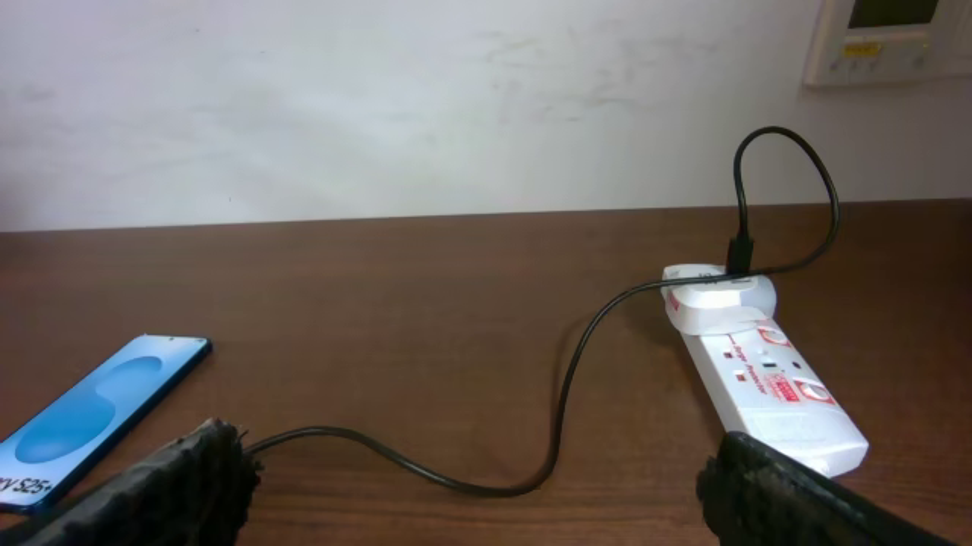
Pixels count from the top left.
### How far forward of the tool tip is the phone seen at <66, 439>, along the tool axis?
approximately 169 mm

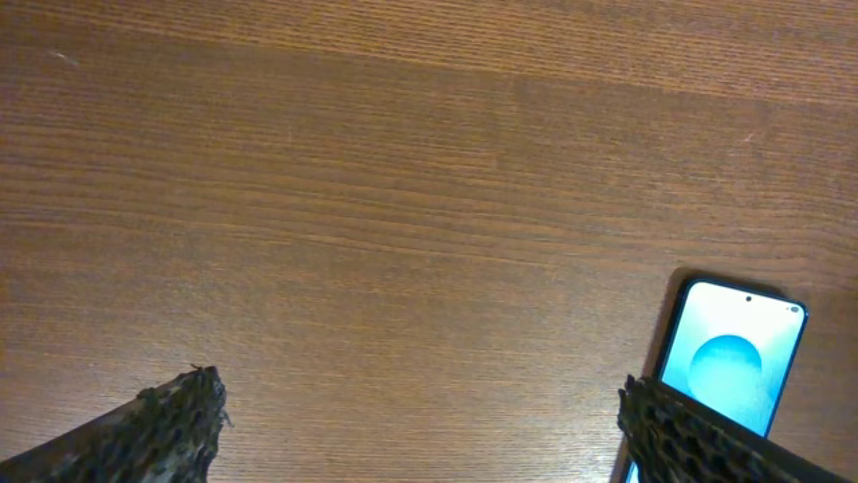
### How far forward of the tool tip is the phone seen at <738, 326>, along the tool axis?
approximately 138 mm

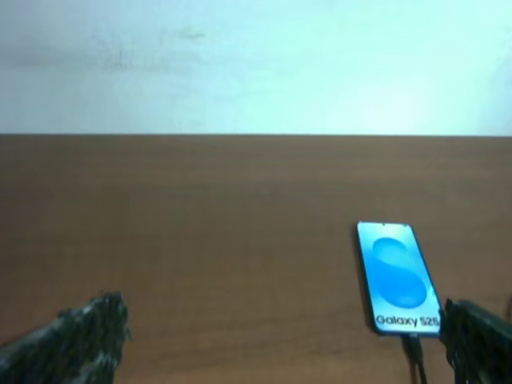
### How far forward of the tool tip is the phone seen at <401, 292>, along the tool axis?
approximately 219 mm

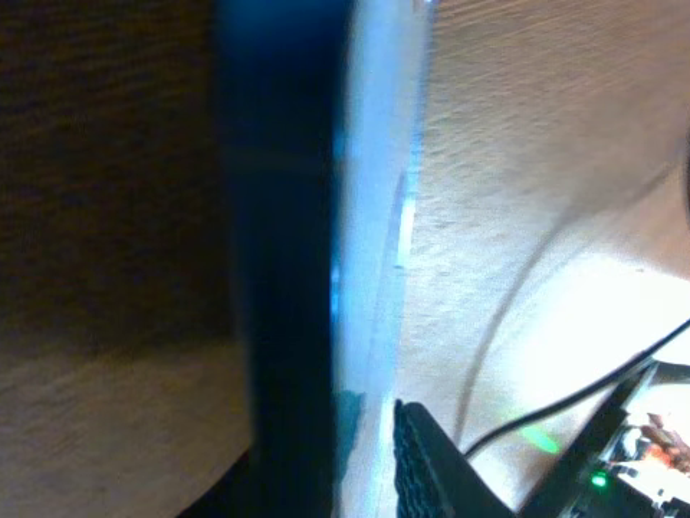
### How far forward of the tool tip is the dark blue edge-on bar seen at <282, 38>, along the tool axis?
approximately 13 mm

